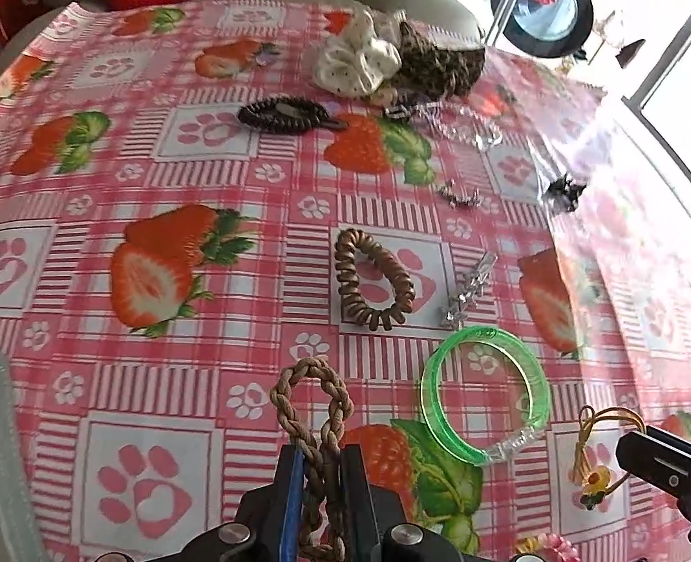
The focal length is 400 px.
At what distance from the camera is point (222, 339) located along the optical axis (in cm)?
19.3

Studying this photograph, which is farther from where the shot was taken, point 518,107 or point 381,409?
point 518,107

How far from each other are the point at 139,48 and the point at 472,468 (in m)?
0.482

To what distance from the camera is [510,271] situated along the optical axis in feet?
0.837

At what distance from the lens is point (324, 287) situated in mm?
220

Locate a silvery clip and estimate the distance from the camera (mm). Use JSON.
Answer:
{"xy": [467, 291], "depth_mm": 230}

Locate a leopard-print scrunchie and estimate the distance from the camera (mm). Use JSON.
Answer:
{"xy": [438, 61], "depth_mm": 329}

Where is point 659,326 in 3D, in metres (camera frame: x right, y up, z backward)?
(0.277, -0.024, -0.271)

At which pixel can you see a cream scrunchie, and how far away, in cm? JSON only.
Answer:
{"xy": [361, 58], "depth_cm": 29.9}

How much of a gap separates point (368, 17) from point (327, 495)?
374 millimetres

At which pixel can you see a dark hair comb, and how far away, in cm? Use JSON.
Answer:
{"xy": [286, 116], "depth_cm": 28.1}

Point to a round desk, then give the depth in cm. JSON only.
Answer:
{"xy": [163, 184], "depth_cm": 24.0}

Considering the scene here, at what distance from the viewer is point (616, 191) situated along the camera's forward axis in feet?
1.165

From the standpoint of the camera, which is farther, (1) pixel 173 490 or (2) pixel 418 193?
(2) pixel 418 193

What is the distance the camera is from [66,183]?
0.756 feet

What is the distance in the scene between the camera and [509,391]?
0.209 meters

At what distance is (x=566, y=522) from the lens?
17.3cm

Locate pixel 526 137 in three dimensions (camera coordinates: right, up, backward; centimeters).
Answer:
(17.9, 15.0, -35.3)

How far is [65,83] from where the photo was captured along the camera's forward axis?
29.8 cm

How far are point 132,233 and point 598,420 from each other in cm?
31.4

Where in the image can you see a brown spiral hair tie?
(370, 278)

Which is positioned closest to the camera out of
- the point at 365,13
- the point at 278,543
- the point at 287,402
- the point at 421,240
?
the point at 278,543

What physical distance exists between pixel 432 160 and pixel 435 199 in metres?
0.044
